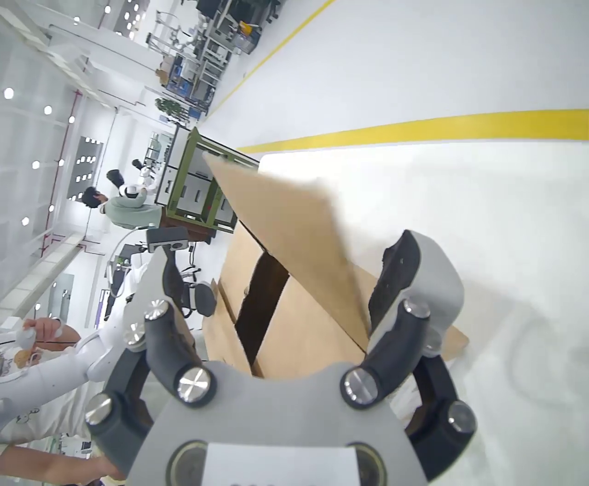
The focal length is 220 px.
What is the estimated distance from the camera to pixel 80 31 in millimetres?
4276

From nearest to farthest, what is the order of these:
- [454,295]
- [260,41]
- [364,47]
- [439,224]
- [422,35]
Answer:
[454,295] < [439,224] < [422,35] < [364,47] < [260,41]

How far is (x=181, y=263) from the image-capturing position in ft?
11.723

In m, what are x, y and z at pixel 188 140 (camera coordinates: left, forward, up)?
(0.734, 1.618, 0.721)

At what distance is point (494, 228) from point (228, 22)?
509.9 cm

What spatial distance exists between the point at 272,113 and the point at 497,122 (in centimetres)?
212.4

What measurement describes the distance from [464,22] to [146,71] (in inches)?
263.12

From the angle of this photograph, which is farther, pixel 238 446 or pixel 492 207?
pixel 492 207

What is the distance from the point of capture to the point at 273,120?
233.3cm

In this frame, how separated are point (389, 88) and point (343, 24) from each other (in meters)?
1.054

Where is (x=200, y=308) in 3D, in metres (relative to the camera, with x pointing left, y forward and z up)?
(0.149, 0.379, -0.125)

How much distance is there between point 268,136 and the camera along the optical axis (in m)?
2.333

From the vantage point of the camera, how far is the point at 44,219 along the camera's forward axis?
5.074 metres

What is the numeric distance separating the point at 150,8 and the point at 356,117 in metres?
6.613

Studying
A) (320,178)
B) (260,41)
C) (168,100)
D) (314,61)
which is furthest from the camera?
(168,100)

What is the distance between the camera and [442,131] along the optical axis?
911mm

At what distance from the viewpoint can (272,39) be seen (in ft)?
9.946

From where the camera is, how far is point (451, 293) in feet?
0.237

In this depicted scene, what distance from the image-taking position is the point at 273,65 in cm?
272.5

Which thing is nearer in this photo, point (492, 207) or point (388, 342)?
point (388, 342)

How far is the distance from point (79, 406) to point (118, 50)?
7196 millimetres

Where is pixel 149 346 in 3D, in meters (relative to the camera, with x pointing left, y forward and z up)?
(0.044, 0.069, -0.035)

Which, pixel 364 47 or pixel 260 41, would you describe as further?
pixel 260 41
